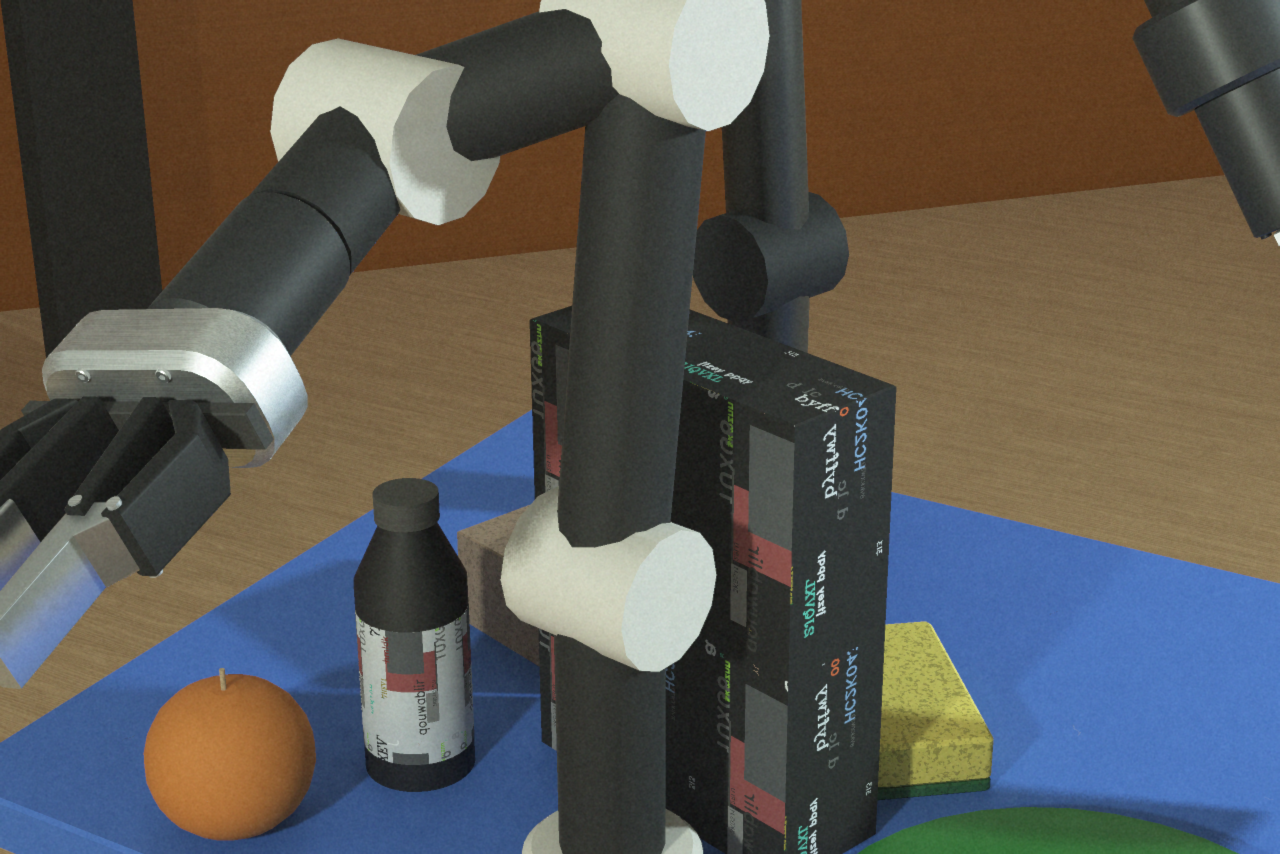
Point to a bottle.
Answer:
[413,644]

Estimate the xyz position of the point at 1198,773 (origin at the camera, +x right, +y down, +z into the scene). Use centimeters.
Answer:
(26.5, 16.5, 101.6)

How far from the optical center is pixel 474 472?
4.361 feet

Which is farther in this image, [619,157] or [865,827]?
[865,827]

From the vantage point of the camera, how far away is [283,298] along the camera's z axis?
709 mm

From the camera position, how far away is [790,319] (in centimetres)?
120.0

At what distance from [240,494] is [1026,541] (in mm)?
2063

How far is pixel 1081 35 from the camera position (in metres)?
4.30

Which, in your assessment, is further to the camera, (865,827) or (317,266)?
(865,827)

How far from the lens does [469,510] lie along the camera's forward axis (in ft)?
4.20

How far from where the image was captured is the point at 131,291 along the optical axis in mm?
3279

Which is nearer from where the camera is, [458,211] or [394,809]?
[458,211]

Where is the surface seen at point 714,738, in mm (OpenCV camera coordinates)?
(33, 137, 939)

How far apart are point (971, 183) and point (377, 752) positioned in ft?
11.50

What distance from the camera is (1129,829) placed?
3.117 feet

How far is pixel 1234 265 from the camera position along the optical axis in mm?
4020

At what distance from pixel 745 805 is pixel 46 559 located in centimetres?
40.5

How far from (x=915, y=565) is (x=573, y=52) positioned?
0.52 m
